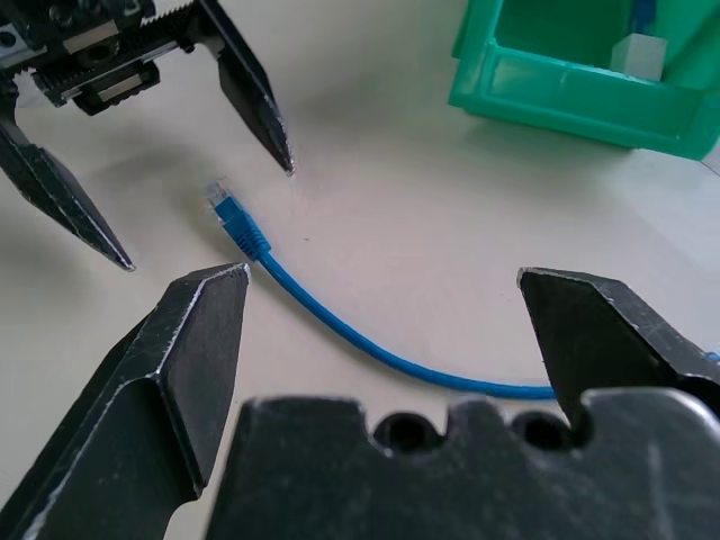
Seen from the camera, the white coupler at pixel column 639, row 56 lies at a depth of 9 inches.
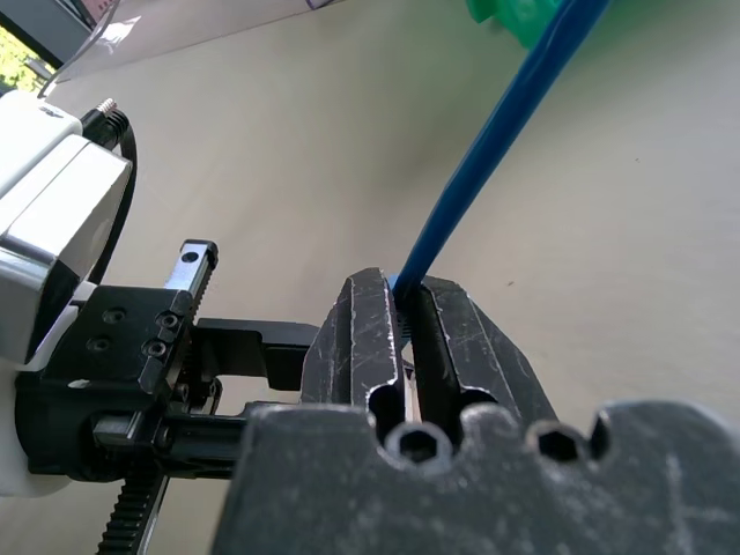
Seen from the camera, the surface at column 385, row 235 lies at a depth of 7 inches.
